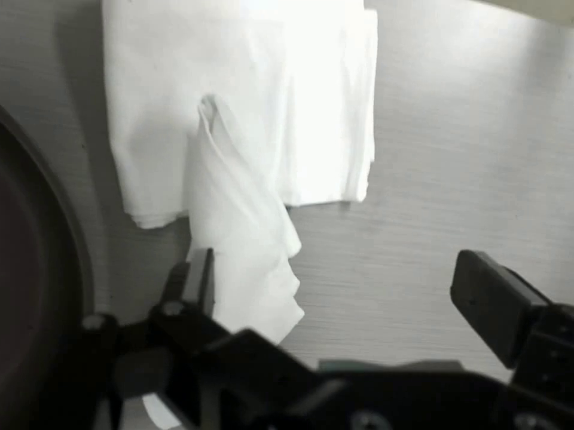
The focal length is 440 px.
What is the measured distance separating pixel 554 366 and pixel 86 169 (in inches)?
11.46

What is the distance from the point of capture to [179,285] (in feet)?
0.43

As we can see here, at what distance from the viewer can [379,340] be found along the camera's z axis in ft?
1.30

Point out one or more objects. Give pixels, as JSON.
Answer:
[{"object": "cloth", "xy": [237, 156]}]

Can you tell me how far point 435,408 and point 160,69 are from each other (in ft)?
0.83

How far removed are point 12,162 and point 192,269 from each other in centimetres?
20.9

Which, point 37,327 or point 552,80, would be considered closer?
point 37,327

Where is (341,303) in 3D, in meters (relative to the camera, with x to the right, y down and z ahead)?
(0.046, 0.075, 0.379)

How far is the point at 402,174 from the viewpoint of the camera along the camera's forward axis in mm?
368

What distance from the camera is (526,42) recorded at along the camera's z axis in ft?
1.23

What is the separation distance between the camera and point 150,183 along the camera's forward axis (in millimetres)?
289

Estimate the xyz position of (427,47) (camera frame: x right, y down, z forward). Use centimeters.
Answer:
(10.8, -13.0, 35.1)

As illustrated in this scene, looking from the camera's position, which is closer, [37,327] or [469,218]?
[37,327]

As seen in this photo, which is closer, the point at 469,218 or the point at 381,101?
the point at 381,101

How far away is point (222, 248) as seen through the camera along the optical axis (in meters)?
0.28

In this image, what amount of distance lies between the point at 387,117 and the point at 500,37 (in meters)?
0.11

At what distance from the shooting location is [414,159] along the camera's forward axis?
36.8 cm

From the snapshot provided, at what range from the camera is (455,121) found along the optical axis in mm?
371
